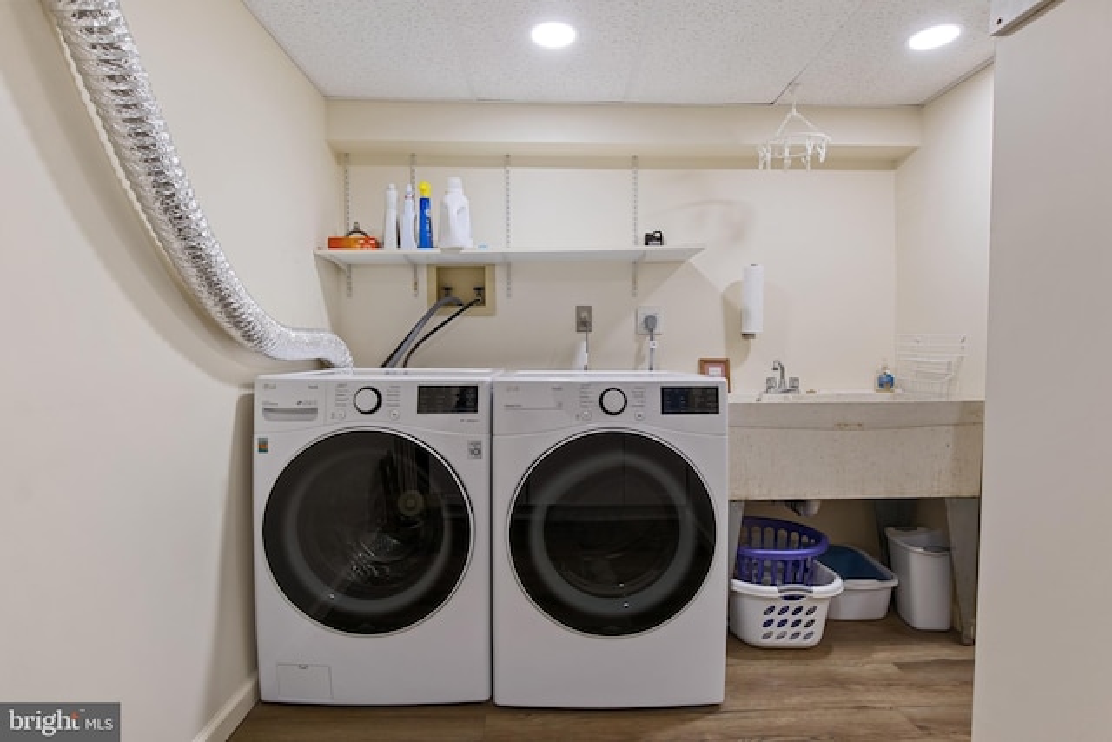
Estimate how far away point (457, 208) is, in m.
2.168
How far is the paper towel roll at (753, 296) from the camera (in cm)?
239.6
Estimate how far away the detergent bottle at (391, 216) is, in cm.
227.7
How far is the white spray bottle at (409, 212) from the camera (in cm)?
226.0
